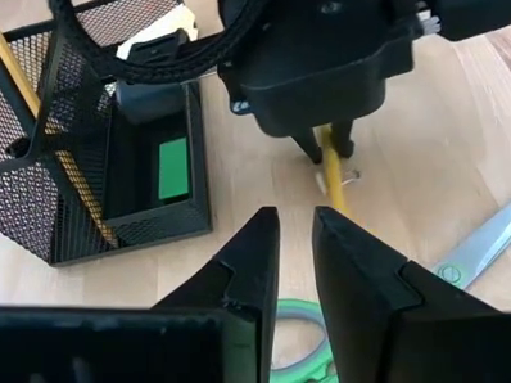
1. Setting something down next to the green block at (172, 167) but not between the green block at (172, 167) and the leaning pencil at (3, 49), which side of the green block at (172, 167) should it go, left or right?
right
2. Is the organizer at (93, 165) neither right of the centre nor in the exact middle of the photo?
yes
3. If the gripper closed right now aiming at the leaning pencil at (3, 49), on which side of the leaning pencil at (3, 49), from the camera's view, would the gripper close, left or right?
right
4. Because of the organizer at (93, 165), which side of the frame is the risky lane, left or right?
left
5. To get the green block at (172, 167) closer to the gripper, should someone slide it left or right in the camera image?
right
